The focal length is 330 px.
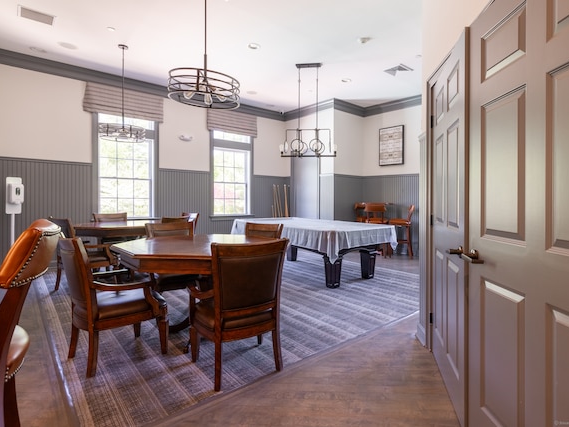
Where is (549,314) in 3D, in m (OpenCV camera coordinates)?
(0.80, 0.31, 1.00)

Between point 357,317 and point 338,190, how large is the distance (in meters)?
4.35

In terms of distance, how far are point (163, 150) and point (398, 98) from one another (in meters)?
4.87

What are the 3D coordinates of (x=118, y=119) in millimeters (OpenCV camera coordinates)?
(-2933, -1661, 5886)

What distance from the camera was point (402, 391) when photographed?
192 cm

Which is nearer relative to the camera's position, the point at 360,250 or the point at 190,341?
the point at 190,341

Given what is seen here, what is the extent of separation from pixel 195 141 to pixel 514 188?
20.6 ft

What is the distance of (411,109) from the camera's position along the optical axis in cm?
682

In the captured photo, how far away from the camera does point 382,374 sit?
6.91 ft

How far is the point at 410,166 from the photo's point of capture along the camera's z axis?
6887mm

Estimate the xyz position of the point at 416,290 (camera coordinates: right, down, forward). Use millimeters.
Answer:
(1624, 948, 4070)

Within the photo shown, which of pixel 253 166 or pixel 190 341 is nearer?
pixel 190 341

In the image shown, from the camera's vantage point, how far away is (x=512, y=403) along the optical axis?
3.89 ft

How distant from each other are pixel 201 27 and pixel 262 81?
6.63 ft

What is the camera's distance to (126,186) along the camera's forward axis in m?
6.02

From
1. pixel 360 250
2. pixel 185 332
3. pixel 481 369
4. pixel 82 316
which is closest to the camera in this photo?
pixel 481 369

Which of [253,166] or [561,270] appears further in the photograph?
[253,166]

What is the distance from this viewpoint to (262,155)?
25.6 ft

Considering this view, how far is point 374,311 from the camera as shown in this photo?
331cm

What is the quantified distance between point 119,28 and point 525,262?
489cm

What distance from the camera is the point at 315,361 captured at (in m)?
2.27

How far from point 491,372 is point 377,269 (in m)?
4.04

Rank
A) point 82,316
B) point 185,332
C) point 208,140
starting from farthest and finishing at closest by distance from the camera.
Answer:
point 208,140
point 185,332
point 82,316
